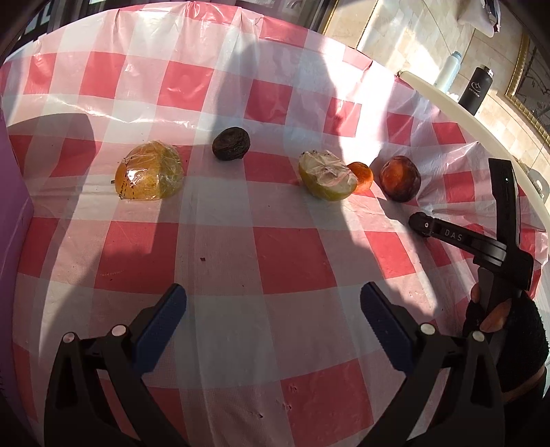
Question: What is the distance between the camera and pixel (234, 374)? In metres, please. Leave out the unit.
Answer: 0.092

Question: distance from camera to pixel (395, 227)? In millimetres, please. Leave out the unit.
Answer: 226

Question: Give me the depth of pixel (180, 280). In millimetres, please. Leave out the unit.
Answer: 118

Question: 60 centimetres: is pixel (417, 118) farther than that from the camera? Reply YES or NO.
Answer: NO

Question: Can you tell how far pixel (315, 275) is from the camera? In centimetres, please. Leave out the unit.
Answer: 15.0

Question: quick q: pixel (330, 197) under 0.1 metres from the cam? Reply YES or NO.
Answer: NO

